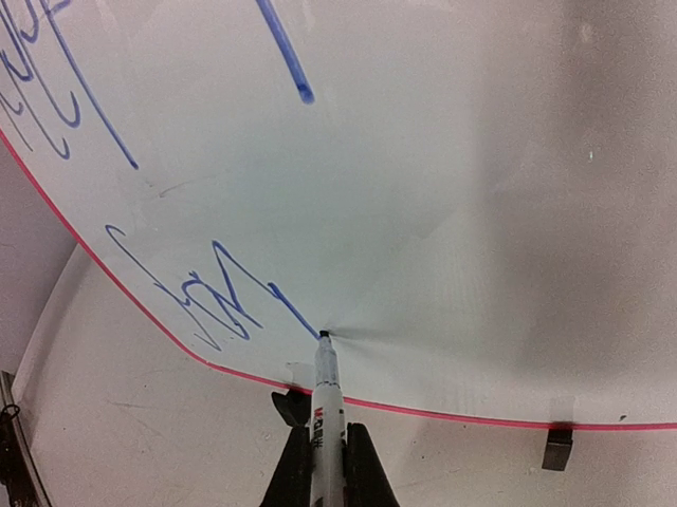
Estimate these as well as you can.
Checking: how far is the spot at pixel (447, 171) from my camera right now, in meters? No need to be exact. About 0.08 meters
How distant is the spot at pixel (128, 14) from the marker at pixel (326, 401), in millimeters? About 122 millimeters
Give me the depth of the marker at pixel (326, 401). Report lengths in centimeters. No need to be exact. About 10 centimeters
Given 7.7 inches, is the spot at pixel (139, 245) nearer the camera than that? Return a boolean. True
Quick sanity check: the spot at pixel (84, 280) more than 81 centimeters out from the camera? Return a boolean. False
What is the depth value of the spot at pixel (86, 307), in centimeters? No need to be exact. About 42 centimeters
